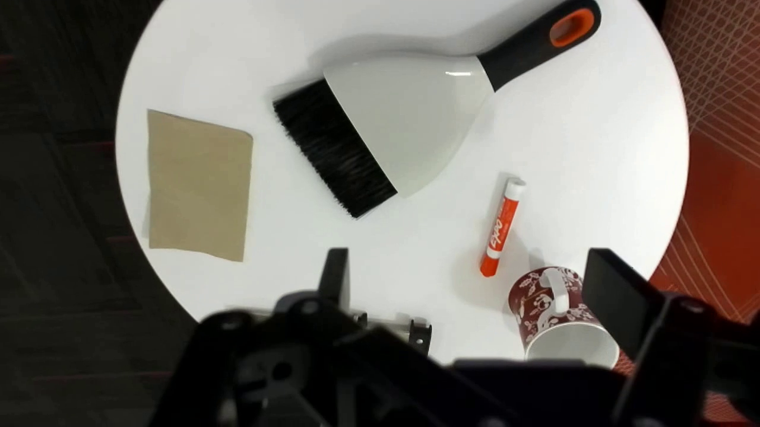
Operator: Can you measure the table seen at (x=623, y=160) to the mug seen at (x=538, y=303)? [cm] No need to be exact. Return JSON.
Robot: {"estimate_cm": 17}
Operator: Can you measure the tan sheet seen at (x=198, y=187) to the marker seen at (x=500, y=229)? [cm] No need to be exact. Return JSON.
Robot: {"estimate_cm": 33}
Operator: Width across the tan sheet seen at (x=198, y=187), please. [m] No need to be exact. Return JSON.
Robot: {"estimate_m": 0.11}
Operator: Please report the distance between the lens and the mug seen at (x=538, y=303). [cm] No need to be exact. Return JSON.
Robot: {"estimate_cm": 46}
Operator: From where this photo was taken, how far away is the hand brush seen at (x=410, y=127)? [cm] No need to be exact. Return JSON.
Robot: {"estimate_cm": 39}
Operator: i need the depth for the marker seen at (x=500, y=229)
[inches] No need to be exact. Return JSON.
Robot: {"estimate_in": 18}
